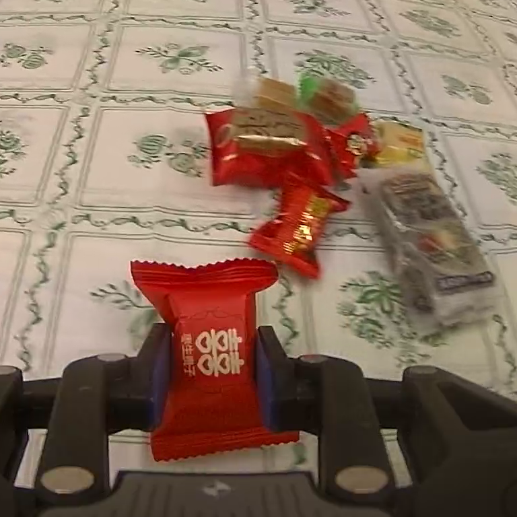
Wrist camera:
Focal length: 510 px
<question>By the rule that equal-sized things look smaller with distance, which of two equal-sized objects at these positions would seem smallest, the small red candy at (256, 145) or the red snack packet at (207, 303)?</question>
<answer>The small red candy.</answer>
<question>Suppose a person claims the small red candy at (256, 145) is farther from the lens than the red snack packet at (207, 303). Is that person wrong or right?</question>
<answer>Right.</answer>
